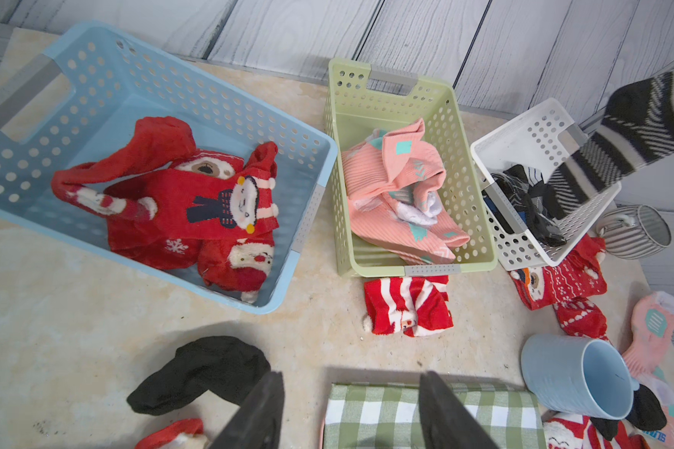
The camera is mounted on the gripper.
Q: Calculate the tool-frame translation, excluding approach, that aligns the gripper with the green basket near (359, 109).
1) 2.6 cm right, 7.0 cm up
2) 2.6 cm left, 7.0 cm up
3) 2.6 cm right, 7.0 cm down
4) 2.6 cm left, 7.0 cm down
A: 1) 2.6 cm right, 7.0 cm up
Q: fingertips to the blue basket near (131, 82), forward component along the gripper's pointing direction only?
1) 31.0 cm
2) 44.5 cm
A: 1) 31.0 cm
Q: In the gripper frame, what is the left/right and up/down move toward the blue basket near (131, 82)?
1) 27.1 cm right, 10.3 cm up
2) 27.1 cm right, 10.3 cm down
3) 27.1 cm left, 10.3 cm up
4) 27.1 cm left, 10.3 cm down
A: 3) 27.1 cm left, 10.3 cm up
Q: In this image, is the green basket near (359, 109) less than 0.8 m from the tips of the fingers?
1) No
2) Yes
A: 2) Yes
